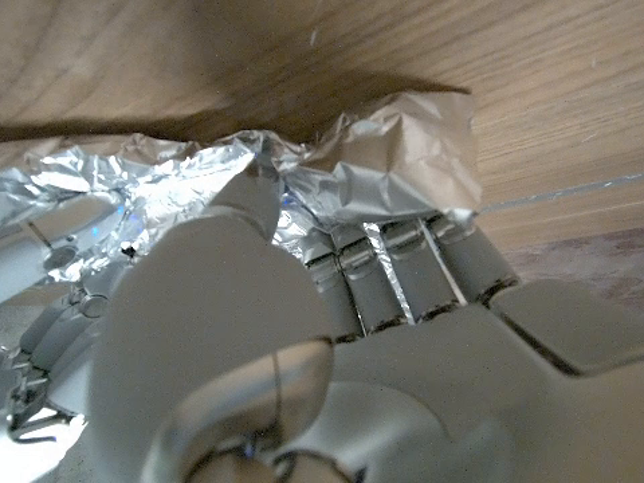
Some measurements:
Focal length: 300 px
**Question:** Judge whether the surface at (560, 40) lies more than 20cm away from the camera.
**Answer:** no

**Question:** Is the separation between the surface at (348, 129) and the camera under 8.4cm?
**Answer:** no

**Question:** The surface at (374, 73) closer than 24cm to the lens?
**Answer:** yes

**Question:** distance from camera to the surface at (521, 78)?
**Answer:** Roughly 11.3cm.

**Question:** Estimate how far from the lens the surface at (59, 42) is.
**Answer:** 9.4cm, roughly.

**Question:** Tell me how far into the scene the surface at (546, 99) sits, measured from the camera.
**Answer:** It's about 12.6cm away.

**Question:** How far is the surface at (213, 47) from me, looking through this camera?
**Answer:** Roughly 9.8cm.

